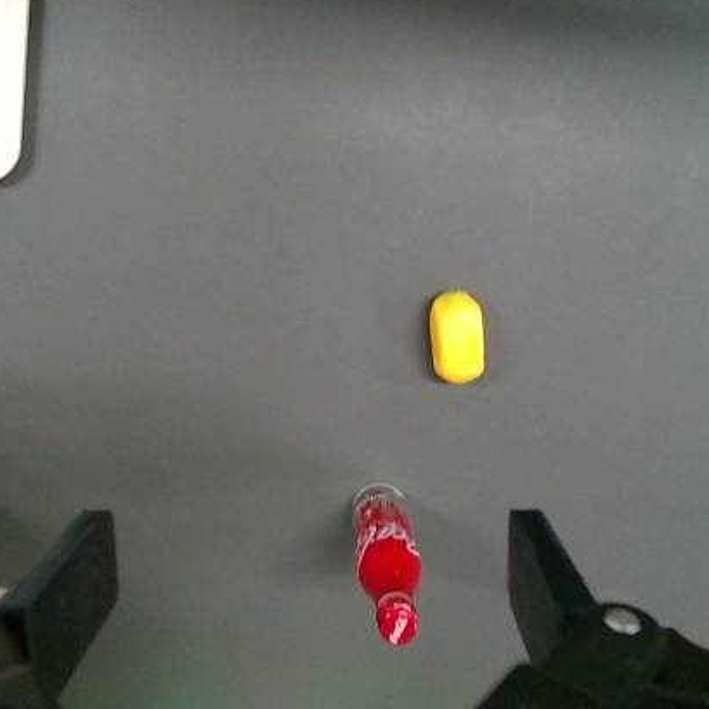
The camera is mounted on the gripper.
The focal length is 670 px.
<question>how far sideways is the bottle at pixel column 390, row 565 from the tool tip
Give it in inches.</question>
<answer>right by 1.6 in</answer>
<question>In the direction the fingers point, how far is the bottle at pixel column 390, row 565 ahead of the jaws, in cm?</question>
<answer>32.7 cm</answer>
